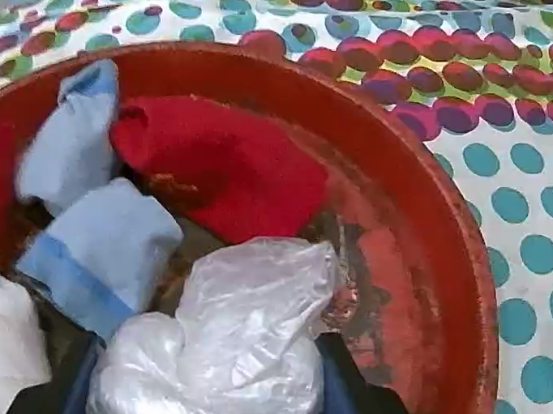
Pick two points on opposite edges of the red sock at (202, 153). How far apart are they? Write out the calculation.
True span ≈ 10.6 cm
Endpoints: (122, 107), (311, 217)
Span in the image = √((311 − 122)² + (217 − 107)²) = 219 px
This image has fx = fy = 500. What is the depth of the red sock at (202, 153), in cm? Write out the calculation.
Depth = focal length × true span ÷ span in the image = 500 × 10.6 ÷ 219 = 24.2 cm
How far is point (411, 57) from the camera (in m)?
0.31
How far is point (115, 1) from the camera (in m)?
0.34
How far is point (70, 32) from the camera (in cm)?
32.8
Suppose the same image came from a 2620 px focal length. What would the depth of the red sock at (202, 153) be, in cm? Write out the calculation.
Depth = focal length × true span ÷ span in the image = 2620 × 10.6 ÷ 219 = 126.8 cm
